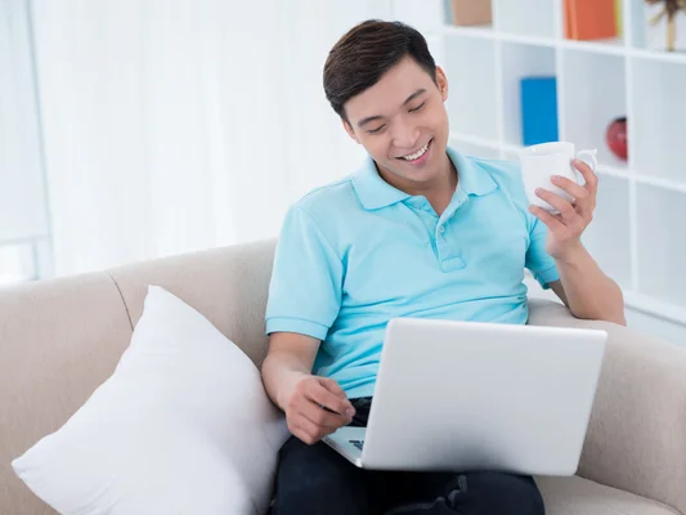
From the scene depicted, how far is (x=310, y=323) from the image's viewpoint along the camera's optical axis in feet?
6.00

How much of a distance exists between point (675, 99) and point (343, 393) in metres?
1.92

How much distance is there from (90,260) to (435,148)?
1938mm

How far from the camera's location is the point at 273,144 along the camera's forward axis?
3.88 meters

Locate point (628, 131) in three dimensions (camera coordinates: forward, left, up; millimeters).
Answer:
(3146, -789, 347)

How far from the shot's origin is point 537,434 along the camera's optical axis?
59.8 inches

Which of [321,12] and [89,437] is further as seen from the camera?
[321,12]

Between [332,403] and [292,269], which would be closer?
[332,403]

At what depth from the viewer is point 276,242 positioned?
2.05 meters

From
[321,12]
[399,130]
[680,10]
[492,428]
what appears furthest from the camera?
[321,12]

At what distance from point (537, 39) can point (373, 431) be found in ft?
7.33

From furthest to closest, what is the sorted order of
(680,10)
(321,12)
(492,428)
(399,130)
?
(321,12) > (680,10) > (399,130) > (492,428)

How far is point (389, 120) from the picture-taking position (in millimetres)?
1834

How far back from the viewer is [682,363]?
5.42 ft

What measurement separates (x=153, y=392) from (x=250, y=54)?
2.31 meters

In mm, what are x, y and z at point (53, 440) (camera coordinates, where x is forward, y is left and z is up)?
(1576, 403, -255)

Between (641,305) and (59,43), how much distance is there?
188 centimetres

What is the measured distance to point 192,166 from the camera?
3.73m

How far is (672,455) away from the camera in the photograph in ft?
5.31

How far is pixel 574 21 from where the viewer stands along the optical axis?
3309 mm

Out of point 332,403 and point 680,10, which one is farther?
point 680,10

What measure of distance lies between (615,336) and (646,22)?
158 cm

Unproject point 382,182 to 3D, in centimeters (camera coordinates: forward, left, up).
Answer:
(192, -7, 13)
